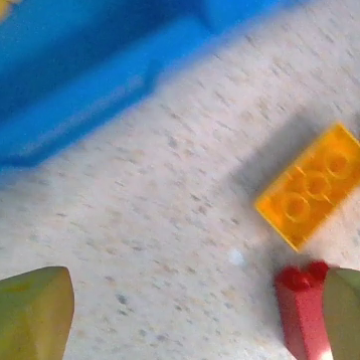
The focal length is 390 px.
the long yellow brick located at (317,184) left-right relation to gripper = right
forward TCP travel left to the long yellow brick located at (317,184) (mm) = 104
